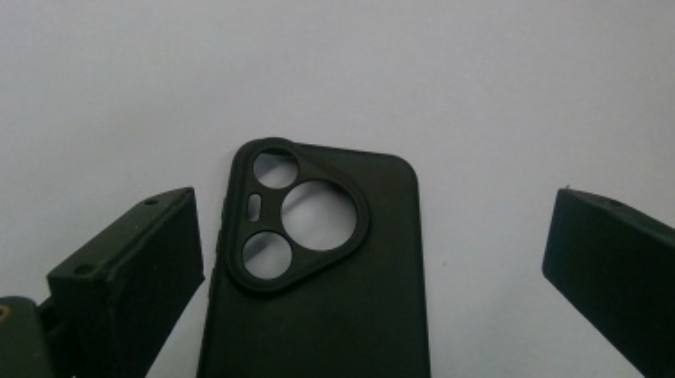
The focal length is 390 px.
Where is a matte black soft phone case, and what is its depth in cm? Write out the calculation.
Position in the image: (315, 348)
Opposite edges: (213, 276), (422, 276)
Apparent size = 422 - 213 = 209 px
Real size ≈ 7.7 cm
Distance = focal length * real size / apparent size = 390 * 7.7 / 209 = 14.4 cm
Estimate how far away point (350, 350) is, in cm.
13.3
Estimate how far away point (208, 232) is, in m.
0.15
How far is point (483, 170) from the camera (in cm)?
18.6
